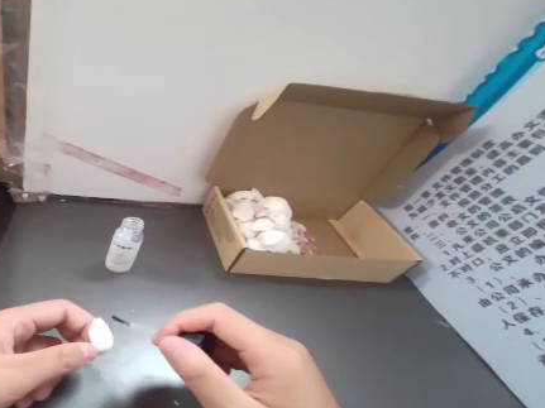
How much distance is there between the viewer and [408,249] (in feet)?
1.48

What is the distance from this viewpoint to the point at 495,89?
47.2 cm

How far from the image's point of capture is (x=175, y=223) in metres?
0.41

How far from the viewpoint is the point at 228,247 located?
37.6 cm

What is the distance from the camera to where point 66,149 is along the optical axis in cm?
34.2

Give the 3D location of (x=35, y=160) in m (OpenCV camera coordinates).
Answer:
(-0.213, -0.059, 0.332)

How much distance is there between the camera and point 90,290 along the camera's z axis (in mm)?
291

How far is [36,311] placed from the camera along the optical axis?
7.27 inches

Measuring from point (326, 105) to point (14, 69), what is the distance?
0.847ft

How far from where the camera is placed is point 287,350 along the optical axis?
0.652 ft

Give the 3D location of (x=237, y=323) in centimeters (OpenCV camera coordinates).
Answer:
(-1.6, 7.8, 19.9)

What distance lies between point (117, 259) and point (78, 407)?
14.4 cm

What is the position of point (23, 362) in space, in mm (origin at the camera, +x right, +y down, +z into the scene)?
(-111, 99, 154)

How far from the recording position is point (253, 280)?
1.263 feet
